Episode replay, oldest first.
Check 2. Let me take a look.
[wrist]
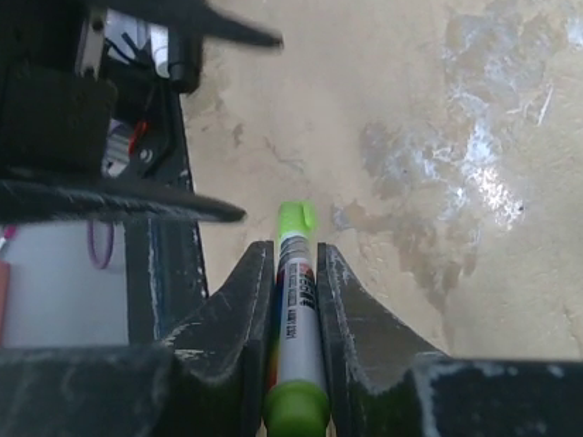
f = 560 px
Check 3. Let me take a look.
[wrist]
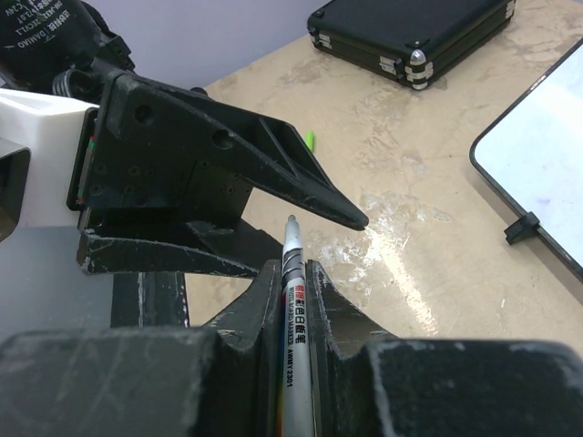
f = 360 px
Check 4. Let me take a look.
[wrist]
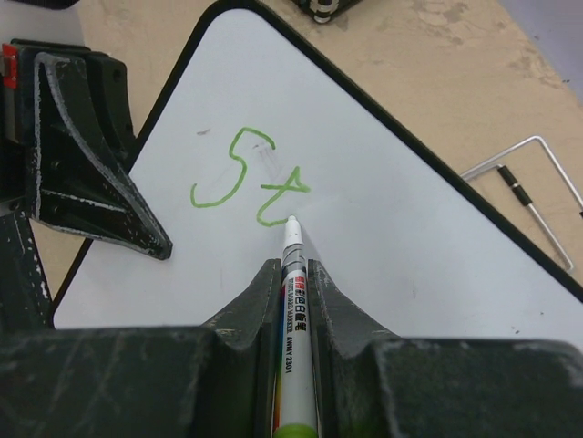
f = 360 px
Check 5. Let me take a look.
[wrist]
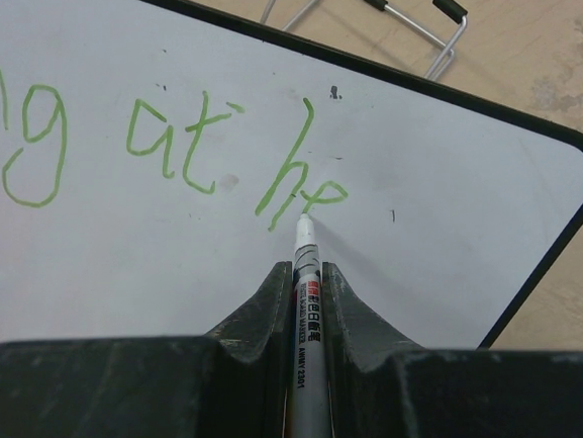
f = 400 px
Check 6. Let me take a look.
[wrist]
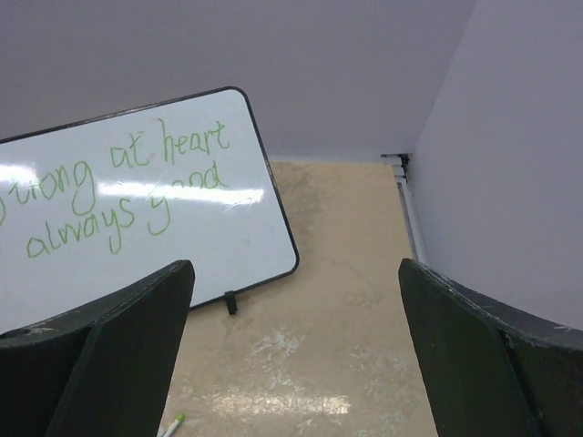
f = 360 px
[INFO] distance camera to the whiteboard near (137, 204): 50.3 cm
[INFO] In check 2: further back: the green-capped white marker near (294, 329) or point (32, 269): point (32, 269)
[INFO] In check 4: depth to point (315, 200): 18.4 cm
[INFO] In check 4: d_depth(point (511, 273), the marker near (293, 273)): 2.8 cm
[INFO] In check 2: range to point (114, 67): 58.8 cm
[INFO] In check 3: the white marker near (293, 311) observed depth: 11.3 cm
